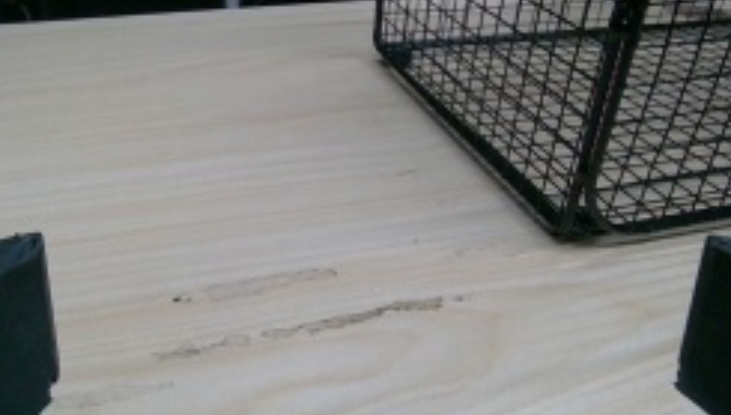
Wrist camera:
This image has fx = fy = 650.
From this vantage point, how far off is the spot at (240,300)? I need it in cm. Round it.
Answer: 22
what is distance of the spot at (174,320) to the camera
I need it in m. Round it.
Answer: 0.21
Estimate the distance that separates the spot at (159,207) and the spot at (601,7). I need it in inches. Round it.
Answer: 16
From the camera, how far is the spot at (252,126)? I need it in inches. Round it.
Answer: 13
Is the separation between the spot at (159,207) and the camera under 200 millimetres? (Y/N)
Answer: N
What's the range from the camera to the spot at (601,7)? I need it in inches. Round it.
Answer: 20
